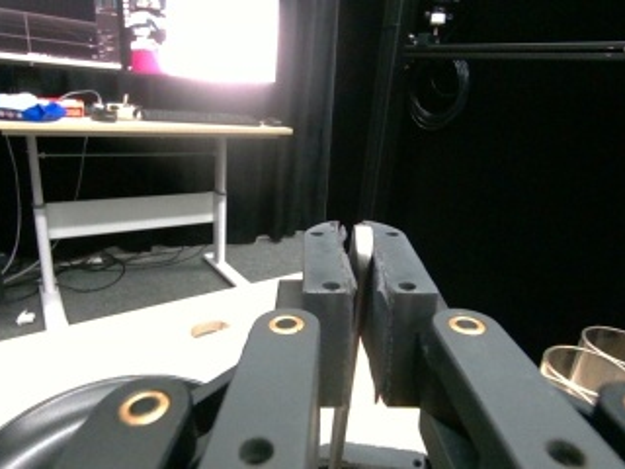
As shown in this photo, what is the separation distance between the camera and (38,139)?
1.597 m

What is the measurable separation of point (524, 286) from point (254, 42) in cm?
138.2

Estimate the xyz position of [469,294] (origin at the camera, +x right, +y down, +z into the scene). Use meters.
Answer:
(0.505, 0.192, 1.362)

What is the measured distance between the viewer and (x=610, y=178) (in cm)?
101.1

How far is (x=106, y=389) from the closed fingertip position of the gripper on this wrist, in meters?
0.338

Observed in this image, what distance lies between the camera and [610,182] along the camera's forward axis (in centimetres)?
101.1

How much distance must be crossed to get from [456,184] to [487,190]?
0.114 metres

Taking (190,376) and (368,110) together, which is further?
(368,110)

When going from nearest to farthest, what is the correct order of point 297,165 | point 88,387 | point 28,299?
point 88,387
point 28,299
point 297,165

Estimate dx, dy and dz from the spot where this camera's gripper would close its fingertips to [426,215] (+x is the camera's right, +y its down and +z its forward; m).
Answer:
(0.389, -0.067, 1.368)

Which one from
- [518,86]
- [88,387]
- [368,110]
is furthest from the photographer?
[368,110]

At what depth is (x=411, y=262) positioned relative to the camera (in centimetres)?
9.0

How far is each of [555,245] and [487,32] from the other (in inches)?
25.26

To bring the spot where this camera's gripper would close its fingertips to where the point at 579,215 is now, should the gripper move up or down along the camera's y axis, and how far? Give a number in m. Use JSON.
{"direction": "up", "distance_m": 0.049}

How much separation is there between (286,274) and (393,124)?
959 millimetres

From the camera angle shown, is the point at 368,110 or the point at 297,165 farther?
the point at 297,165

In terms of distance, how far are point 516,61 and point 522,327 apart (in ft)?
2.465

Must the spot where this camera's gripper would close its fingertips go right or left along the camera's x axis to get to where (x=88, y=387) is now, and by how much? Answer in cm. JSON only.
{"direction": "left", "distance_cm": 20.0}

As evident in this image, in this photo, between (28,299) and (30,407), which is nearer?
(30,407)

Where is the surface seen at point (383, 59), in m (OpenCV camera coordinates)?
(0.234, -0.573, 1.390)

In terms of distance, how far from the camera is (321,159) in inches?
100.20

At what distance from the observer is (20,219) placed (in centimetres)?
168.0

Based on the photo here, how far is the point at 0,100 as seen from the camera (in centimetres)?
116.5

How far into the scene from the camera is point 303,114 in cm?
236.9

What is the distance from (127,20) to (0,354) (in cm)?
145.2

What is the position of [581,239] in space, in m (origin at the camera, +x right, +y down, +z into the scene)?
(0.683, 0.013, 1.075)

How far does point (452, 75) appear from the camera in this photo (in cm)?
134.7
